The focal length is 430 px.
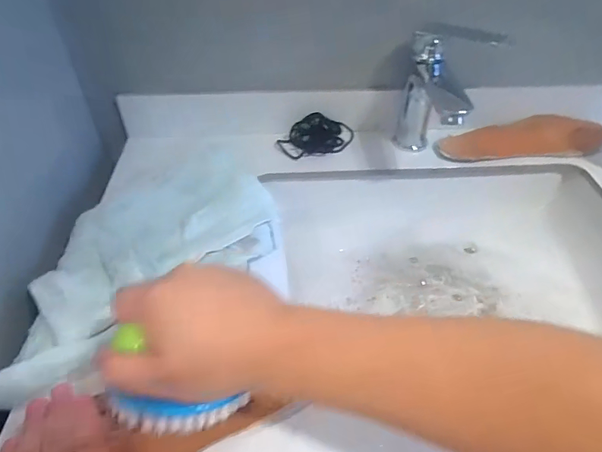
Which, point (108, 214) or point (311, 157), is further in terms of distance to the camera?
point (311, 157)

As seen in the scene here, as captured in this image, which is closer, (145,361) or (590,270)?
(145,361)

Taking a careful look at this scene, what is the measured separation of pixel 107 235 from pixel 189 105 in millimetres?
233

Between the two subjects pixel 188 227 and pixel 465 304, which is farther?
pixel 465 304

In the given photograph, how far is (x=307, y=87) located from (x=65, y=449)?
1.651 ft

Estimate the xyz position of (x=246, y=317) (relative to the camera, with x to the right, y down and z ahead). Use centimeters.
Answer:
(-3.3, 5.6, 26.2)

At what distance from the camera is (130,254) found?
1.420ft

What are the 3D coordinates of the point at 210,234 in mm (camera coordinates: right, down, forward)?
(-96, 9, 460)

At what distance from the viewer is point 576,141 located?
60.6 cm

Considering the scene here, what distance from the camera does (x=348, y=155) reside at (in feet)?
1.91

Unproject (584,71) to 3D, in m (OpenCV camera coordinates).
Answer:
(0.554, -0.300, 0.822)

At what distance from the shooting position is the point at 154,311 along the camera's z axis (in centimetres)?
26.3

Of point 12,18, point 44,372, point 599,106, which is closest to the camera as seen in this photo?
point 44,372

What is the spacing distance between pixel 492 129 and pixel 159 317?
0.52 metres

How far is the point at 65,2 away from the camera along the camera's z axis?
0.49 m

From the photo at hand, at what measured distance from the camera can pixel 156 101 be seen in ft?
1.92

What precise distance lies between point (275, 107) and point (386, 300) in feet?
1.01

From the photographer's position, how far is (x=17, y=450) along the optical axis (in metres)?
0.31

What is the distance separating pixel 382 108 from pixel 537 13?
543 mm

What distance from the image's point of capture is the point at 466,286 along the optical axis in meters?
0.54

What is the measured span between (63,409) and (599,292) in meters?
0.58

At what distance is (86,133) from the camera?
0.57 metres

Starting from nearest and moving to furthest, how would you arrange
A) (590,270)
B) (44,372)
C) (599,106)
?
(44,372)
(590,270)
(599,106)
